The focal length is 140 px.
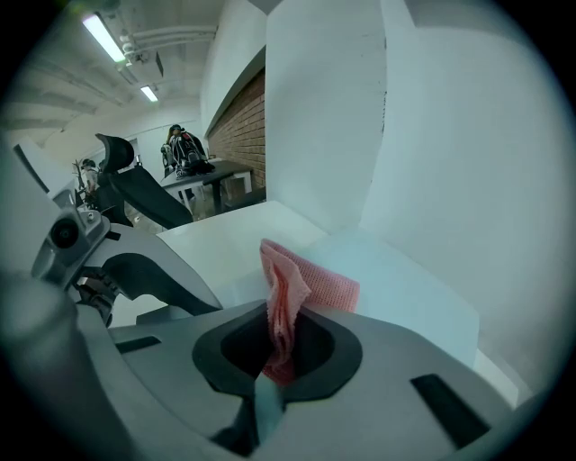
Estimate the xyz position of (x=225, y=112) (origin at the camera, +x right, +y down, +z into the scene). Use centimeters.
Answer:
(-79.8, -153.2, 133.6)

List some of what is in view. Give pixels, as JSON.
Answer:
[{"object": "cloth", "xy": [311, 284]}, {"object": "board", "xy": [409, 293]}]

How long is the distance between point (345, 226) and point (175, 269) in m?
0.267

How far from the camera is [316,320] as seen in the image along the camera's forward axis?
74mm

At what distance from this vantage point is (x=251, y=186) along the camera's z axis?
122.0cm

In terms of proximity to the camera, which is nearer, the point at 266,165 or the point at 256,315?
the point at 256,315

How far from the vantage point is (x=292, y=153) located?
329 mm

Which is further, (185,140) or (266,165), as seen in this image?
(185,140)

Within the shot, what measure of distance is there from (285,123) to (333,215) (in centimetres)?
27.9

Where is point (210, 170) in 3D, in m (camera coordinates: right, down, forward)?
(-0.657, -0.511, 1.013)

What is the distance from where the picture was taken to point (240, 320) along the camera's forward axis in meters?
0.069

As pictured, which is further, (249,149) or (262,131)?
(249,149)

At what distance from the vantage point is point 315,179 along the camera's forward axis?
0.949ft

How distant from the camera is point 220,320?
0.067m

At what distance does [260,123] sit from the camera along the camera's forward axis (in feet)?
2.519

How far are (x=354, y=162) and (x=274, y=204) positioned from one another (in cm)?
27.2

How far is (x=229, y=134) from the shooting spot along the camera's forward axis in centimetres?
140.5

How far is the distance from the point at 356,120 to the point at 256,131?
3.092 feet
